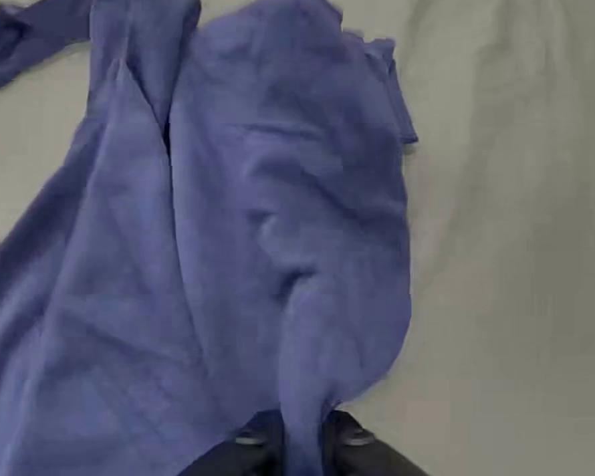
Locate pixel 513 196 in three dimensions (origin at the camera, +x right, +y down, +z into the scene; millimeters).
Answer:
(96, -19, 151)

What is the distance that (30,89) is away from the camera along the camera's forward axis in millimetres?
189

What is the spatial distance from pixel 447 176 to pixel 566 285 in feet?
0.230

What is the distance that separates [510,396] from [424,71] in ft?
0.529

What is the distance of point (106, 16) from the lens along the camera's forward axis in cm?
24.3

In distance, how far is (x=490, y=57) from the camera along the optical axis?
19.1 centimetres

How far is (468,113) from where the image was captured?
171 mm

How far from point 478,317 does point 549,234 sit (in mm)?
55

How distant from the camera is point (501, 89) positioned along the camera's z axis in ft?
0.589

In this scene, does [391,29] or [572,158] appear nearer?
[572,158]

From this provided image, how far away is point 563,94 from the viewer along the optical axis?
0.594 ft

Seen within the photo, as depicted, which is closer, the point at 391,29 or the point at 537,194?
the point at 537,194

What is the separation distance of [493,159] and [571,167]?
4.8cm

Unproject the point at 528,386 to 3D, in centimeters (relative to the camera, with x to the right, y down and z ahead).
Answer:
(8.6, 5.5, 11.7)

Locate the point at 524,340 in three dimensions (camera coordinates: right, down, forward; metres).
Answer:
(0.086, 0.038, 0.124)

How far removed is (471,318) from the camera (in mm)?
129

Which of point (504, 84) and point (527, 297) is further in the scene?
point (504, 84)

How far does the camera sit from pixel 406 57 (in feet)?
0.616

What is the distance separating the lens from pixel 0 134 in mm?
172

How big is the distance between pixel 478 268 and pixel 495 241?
0.016 meters

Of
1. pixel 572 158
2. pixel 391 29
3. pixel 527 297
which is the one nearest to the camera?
pixel 527 297

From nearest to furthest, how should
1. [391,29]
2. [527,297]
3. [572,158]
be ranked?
[527,297] → [572,158] → [391,29]

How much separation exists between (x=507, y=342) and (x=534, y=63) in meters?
0.177
